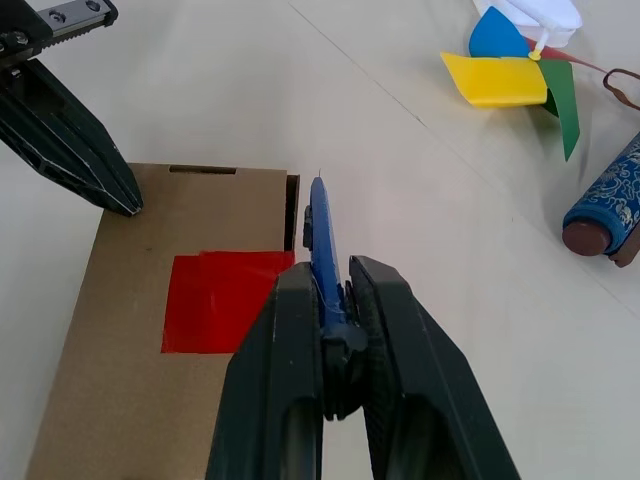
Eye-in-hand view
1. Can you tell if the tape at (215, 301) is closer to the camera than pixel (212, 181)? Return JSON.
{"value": true}
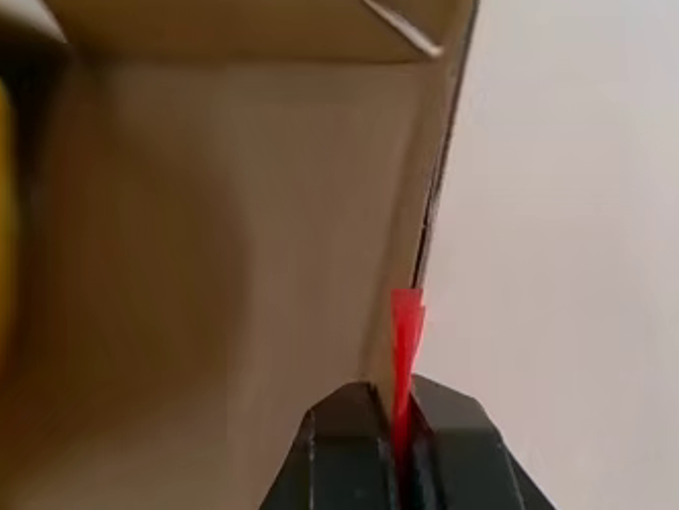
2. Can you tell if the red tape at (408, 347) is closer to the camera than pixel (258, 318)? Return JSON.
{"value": true}
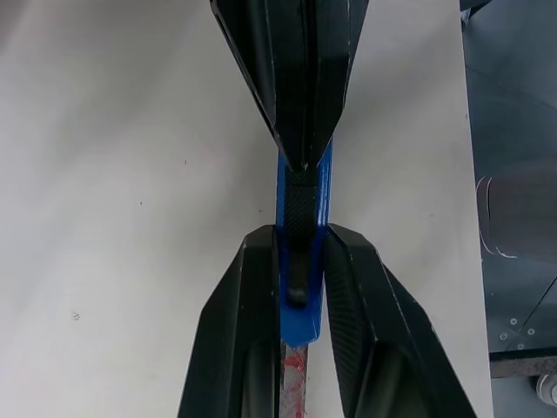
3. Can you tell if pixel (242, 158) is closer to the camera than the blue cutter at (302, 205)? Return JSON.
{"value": false}
